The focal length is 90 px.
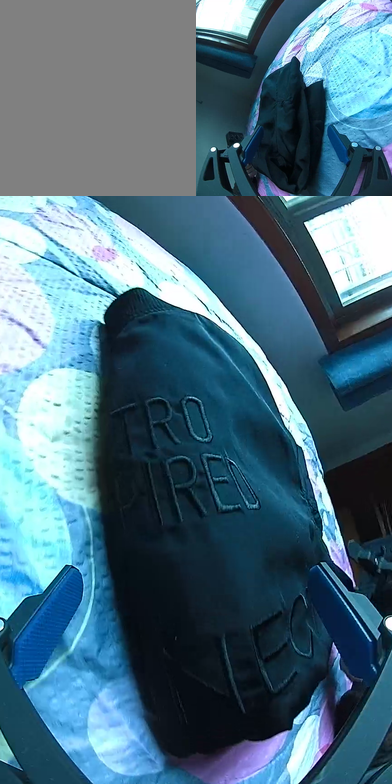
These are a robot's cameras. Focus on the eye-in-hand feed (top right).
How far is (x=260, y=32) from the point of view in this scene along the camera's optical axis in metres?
0.60

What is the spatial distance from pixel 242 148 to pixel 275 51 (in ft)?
2.77

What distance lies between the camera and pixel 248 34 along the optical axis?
651mm

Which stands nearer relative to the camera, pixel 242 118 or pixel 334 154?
pixel 334 154

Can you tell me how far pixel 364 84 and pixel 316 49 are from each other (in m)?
0.15

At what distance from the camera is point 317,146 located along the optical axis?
0.389 feet

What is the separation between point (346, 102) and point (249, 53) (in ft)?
3.13

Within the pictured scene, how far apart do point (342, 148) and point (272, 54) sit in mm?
882

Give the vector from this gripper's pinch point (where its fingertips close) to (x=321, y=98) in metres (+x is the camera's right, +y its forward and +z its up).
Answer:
(0.039, 0.011, 0.041)

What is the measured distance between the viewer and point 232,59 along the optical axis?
663mm

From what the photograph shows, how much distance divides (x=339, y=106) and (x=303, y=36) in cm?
28.8

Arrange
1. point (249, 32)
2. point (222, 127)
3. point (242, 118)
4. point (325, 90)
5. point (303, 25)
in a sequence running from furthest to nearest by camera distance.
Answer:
point (242, 118) → point (222, 127) → point (249, 32) → point (303, 25) → point (325, 90)

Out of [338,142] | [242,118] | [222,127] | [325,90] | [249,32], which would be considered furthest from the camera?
[242,118]

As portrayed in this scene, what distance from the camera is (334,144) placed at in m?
0.08

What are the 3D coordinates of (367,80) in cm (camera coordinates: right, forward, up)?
(9.1, 8.7, 2.2)

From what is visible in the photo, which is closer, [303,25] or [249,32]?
[303,25]

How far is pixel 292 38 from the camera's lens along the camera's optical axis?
385 mm

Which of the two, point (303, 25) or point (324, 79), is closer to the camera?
point (324, 79)

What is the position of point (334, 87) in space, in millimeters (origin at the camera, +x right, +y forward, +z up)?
(63, 134, 16)

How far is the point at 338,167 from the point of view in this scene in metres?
0.08

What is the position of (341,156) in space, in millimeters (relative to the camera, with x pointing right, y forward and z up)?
(43, 64, -53)

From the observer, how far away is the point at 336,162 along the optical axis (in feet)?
0.29

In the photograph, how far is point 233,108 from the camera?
1205mm

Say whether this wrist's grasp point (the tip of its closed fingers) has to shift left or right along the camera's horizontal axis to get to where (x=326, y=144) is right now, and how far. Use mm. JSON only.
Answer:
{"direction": "right", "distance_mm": 41}

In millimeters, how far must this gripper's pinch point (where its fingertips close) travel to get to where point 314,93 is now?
59

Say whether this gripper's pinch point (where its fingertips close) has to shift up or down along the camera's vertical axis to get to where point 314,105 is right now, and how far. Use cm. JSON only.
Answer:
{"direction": "up", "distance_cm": 3.1}

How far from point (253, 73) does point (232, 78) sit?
0.35 m
